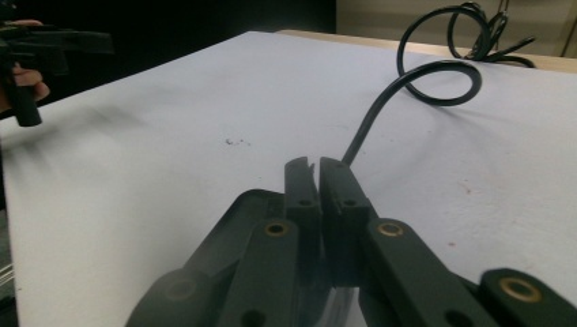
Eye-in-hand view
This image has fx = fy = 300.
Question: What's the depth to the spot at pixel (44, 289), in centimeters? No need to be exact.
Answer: Around 20 centimeters

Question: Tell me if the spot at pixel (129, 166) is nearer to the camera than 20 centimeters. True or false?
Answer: False

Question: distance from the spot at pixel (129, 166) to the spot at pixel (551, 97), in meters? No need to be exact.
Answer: Around 0.42 meters

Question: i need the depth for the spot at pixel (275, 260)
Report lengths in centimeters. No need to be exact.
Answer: Around 6 centimeters

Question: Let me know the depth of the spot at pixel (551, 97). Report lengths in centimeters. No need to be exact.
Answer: Around 29 centimeters

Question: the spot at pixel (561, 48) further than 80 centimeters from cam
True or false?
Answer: True

